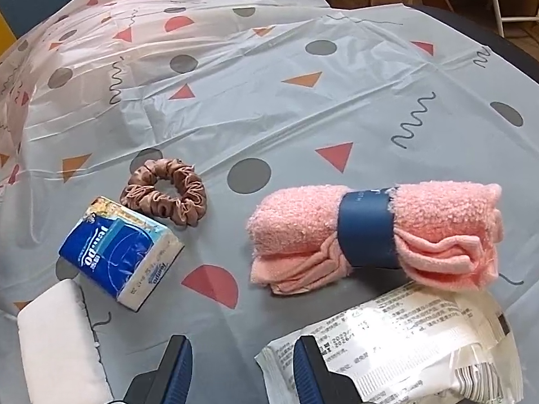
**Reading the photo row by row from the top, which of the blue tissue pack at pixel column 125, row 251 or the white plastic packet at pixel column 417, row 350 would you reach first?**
the blue tissue pack

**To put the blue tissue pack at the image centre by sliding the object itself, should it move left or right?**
right

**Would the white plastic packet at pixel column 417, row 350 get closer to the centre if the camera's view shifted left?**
no

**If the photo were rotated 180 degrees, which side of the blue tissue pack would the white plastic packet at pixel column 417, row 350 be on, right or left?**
left

